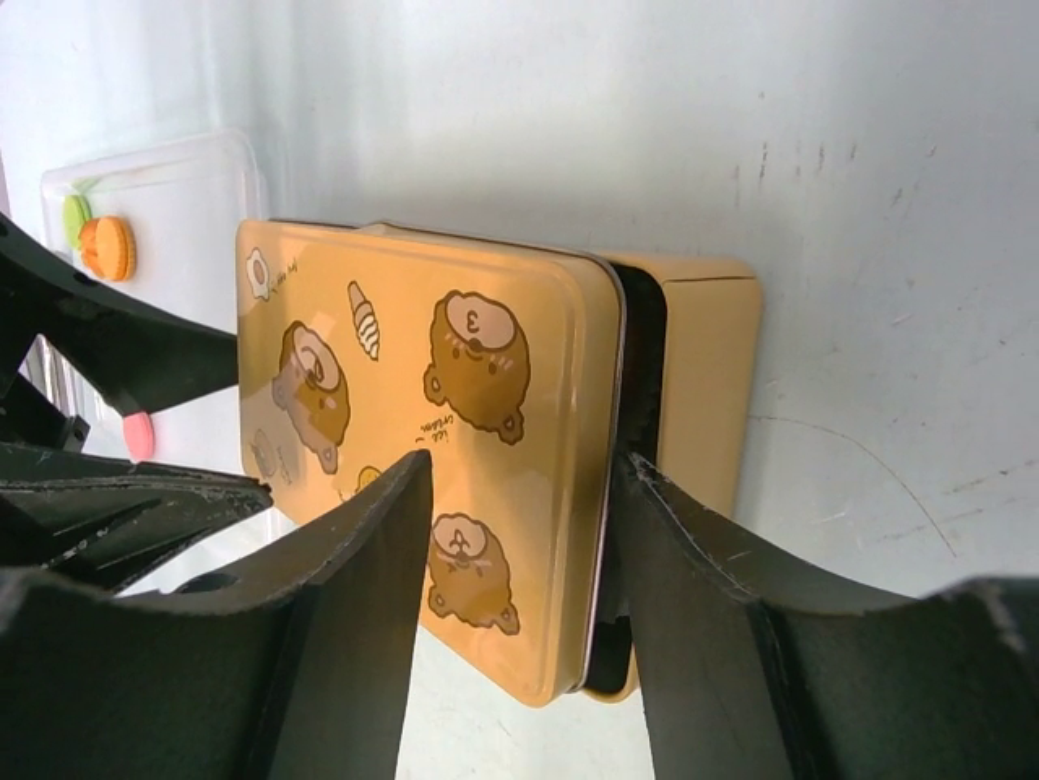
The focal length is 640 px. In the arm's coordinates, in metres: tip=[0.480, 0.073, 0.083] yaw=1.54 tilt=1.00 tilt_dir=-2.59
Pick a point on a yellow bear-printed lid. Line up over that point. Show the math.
Yellow bear-printed lid: pixel (392, 342)
Spot straight below the gripper: (527, 463)
Offset right in the picture ~ -0.051 m
Offset up in the picture ~ 0.027 m
Picture right, in the arm's axes = (cos(yaw), sin(yaw)) = (cos(1.54), sin(1.54)) = (0.031, 1.000)
Picture up, in the arm's axes = (-sin(yaw), cos(yaw)) = (-1.000, 0.031)
Move = offset right * picture right + offset up * picture up = -0.051 * (0.031, 1.000) + 0.027 * (-1.000, 0.031) = (-0.029, -0.050) m
Target = tip + move = (0.480, 0.073) + (-0.029, -0.050) = (0.451, 0.023) m
Length of the move = sqrt((-0.029)**2 + (-0.050)**2) = 0.058 m
Already lined up (within 0.02 m)? 0.058 >= 0.02, so no
